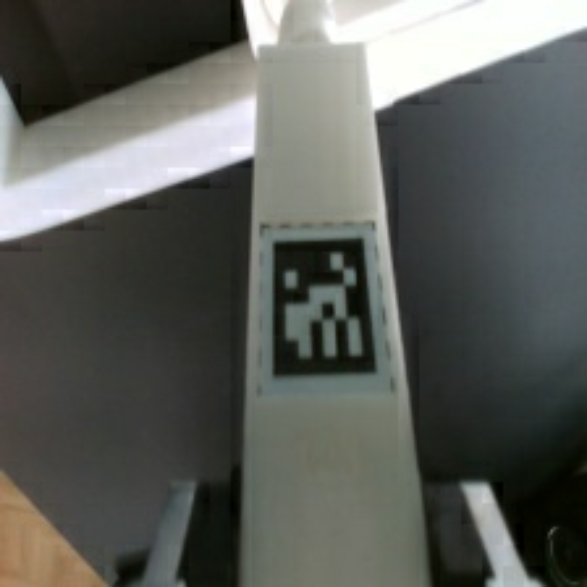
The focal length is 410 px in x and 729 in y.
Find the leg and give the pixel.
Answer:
[323, 289]

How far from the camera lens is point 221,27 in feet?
0.73

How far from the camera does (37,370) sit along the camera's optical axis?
1.111ft

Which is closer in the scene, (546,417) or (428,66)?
(428,66)

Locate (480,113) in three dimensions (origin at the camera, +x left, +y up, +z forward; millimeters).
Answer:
(-113, 61, 256)

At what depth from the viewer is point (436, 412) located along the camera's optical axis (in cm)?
40.1

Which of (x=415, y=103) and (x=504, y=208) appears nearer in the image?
(x=415, y=103)

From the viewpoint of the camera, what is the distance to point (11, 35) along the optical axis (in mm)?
215

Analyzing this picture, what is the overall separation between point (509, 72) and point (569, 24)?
47mm

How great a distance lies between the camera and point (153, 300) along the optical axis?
0.31 meters

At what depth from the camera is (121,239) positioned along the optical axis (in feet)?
0.93

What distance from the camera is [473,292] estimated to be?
328mm

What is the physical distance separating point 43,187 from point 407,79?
19.1 cm

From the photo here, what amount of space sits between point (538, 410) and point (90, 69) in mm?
422

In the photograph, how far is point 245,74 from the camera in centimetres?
21.5

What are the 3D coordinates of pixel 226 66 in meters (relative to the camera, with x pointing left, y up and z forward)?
(0.038, 0.067, 0.221)

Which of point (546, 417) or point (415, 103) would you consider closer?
point (415, 103)

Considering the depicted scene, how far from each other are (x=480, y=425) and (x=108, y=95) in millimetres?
371
